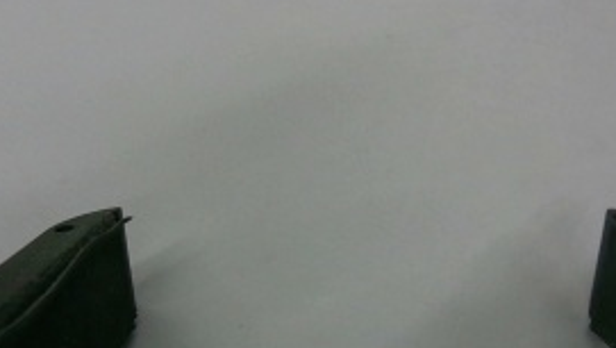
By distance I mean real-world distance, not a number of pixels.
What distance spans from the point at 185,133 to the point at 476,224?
0.071 meters

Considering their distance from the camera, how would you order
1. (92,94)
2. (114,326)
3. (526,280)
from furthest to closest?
(92,94) → (526,280) → (114,326)

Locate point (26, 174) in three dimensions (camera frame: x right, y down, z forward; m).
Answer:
(-0.063, 0.000, 0.113)

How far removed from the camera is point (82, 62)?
0.423 ft

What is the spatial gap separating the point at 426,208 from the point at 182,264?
0.178ft

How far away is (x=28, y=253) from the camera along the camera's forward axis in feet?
0.228

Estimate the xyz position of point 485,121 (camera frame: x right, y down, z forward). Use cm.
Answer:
(4.5, -1.3, 12.3)

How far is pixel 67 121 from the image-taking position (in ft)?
0.393

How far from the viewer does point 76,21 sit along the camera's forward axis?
0.136 meters

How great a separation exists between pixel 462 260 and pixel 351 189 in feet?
0.095

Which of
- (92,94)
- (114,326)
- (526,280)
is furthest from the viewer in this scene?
(92,94)

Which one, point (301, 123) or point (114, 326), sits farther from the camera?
point (301, 123)

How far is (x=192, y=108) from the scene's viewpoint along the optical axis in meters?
0.123

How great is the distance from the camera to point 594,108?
126mm

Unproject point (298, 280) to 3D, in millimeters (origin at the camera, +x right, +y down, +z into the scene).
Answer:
(-2, 22, 101)

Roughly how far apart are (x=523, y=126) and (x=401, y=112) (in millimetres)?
31

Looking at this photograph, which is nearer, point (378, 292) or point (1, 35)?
point (378, 292)

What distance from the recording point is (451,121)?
0.403 ft

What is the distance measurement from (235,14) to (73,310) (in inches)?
3.76

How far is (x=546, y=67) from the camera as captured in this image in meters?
0.133

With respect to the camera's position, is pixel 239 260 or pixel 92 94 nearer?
pixel 239 260

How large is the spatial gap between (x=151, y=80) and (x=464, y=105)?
80mm

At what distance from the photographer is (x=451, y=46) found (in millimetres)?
135
